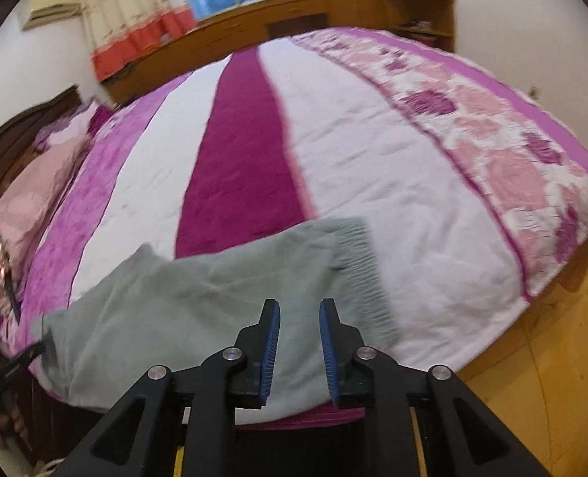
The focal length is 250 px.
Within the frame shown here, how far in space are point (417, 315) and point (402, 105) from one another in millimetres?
363

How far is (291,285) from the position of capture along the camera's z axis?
21.7cm

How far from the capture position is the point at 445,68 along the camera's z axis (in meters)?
0.44

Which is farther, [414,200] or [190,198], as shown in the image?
[190,198]

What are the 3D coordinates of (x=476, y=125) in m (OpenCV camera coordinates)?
(0.296, -0.187, 0.293)

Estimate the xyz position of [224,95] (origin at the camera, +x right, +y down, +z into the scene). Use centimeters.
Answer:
(-20.8, -42.7, 63.1)

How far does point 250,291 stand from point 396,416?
0.666ft

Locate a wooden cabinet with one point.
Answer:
(300, 14)

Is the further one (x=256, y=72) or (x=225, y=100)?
(x=256, y=72)

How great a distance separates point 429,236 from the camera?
0.23 metres

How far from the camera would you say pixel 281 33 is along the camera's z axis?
5.575ft

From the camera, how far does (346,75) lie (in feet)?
1.61

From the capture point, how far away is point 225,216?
12.13 inches

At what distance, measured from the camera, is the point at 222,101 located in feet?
1.95

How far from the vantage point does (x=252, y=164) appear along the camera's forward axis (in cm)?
36.1

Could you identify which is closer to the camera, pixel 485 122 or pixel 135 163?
pixel 485 122

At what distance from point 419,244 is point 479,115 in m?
0.31

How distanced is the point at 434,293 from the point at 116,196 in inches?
24.84
